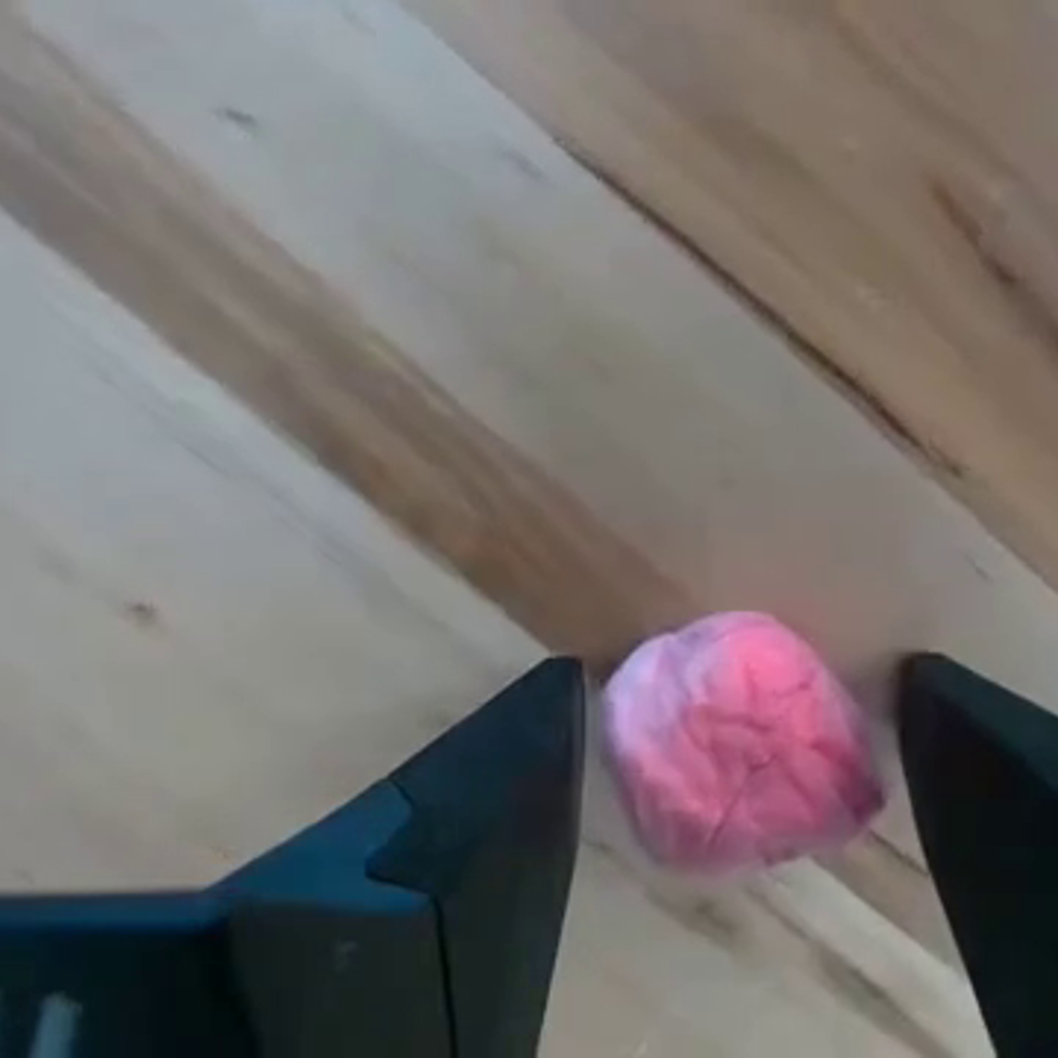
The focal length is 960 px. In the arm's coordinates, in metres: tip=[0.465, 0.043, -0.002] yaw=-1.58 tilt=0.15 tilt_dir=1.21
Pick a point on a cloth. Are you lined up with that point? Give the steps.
Cloth: pixel (736, 733)
Where the gripper would land: (747, 699)
Error right in the picture ~ -0.001 m
Error up in the picture ~ 0.003 m
Picture right, in the arm's axes = (cos(yaw), sin(yaw)) = (cos(-1.58), sin(-1.58)) = (-0.009, -1.000)
Picture up, in the arm's axes = (-sin(yaw), cos(yaw)) = (1.000, -0.009)
Move = error right * picture right + error up * picture up = -0.001 * (-0.009, -1.000) + 0.003 * (1.000, -0.009) = (0.003, 0.001) m
Target = tip + move = (0.465, 0.043) + (0.003, 0.001) = (0.468, 0.044) m
Distance to move = sqrt(0.003**2 + 0.001**2) = 0.003 m
Lined up (within 0.02 m)? 0.003 < 0.02, so yes
